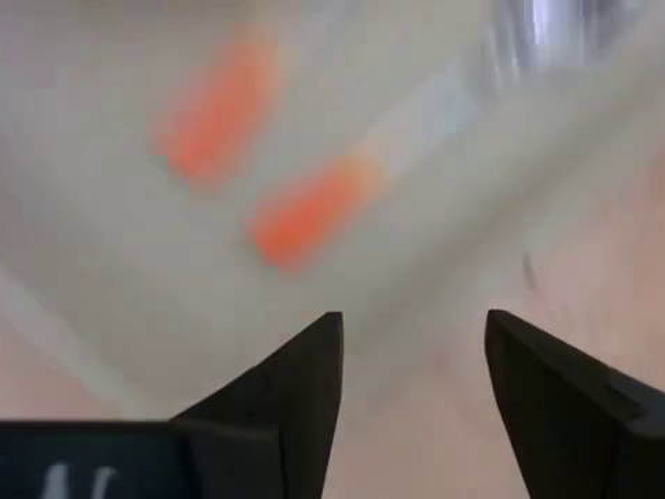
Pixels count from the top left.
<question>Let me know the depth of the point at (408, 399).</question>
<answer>177 millimetres.</answer>
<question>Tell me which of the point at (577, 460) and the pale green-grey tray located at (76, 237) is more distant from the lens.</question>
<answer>The pale green-grey tray located at (76, 237).</answer>
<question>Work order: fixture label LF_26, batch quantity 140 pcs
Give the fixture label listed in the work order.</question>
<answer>The fixture label is LF_26.</answer>
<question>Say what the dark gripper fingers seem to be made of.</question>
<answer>Probably black plastic</answer>
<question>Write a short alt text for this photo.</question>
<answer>A blurry view past two dark gripper fingers of orange-tipped objects on a pale surface.</answer>
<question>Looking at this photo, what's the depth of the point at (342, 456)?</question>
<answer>178 millimetres.</answer>
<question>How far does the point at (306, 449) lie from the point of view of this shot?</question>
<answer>71 millimetres.</answer>
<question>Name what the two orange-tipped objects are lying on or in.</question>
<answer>A pale grey tray-like surface</answer>
